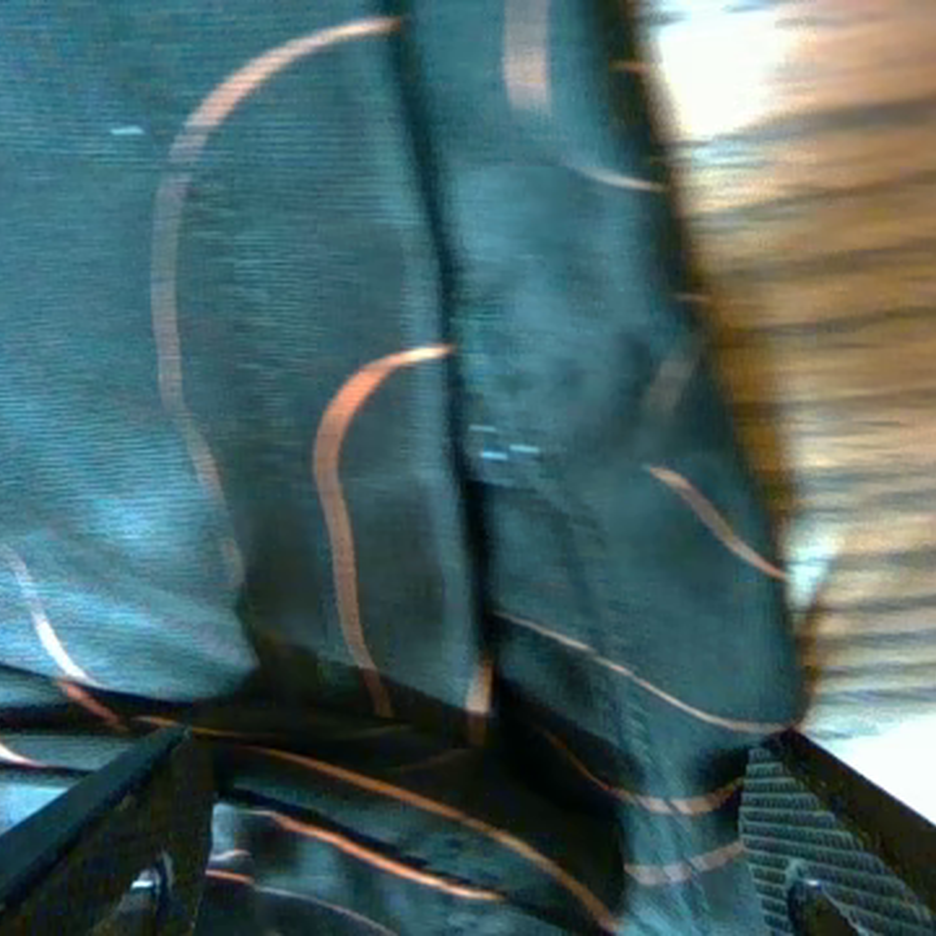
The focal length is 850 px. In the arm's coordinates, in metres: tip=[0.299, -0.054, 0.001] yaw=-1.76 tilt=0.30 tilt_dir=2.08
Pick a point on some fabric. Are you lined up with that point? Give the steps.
Fabric: at (191, 417)
Spot straight below the gripper: (481, 748)
Offset right in the image: about -0.032 m
Offset up in the image: about 0.038 m
Image right, in the arm's axes = (cos(yaw), sin(yaw)) = (cos(-1.76), sin(-1.76)) = (-0.188, -0.982)
Image up, in the arm's axes = (-sin(yaw), cos(yaw)) = (0.982, -0.188)
Move = offset right * image right + offset up * image up = -0.032 * (-0.188, -0.982) + 0.038 * (0.982, -0.188) = (0.043, 0.024) m
Goal = tip + move = (0.299, -0.054) + (0.043, 0.024) = (0.342, -0.030) m
Distance to move = sqrt(0.043^2 + 0.024^2) = 0.049 m
Lined up (within 0.02 m)? 0.049 >= 0.02, so no
